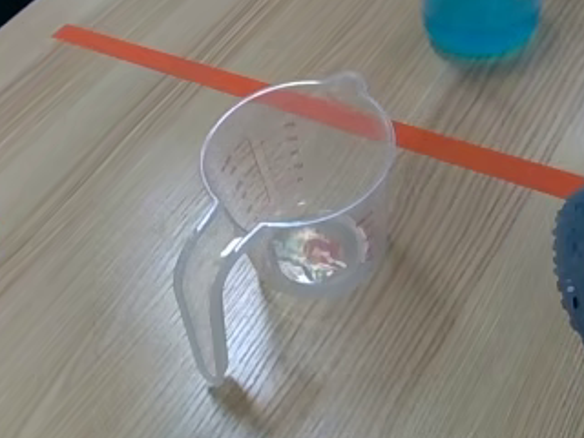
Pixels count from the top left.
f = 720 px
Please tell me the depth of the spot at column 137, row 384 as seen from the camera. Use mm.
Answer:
375 millimeters
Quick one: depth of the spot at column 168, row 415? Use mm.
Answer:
361 millimeters
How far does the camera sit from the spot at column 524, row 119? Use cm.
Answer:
45.2 centimeters
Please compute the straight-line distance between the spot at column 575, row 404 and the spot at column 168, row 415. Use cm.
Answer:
18.9 centimeters
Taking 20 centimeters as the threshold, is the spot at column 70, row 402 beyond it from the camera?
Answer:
yes
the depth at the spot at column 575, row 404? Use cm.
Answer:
33.7 centimeters
